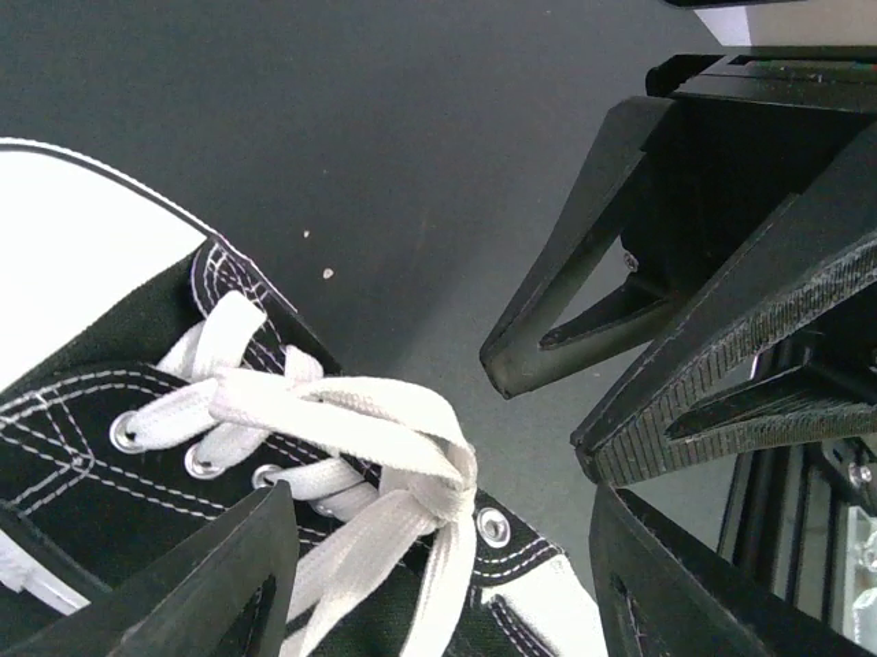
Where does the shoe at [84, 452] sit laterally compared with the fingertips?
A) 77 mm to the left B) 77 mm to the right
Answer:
A)
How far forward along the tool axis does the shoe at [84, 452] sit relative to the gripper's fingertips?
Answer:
19 mm
